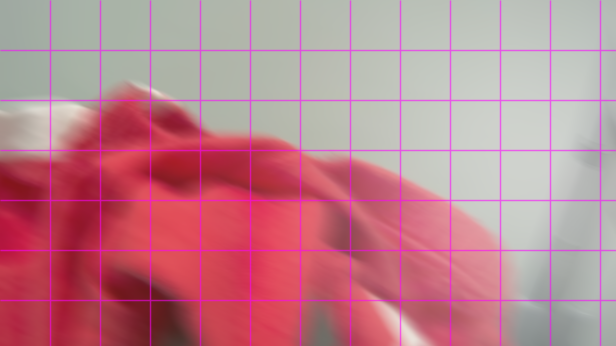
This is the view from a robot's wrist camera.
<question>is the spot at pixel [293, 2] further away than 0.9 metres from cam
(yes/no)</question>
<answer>no</answer>
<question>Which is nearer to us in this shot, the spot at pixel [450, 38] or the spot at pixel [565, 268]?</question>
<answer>The spot at pixel [450, 38] is nearer.</answer>
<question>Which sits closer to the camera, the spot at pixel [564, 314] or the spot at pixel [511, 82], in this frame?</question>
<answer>The spot at pixel [511, 82], by the look of it.</answer>
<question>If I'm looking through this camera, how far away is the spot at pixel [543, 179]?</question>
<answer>0.625 metres from the camera.</answer>
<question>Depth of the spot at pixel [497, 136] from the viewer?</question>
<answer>Maybe 0.610 metres.</answer>
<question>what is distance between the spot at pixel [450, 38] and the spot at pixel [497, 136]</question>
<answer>~0.156 metres</answer>
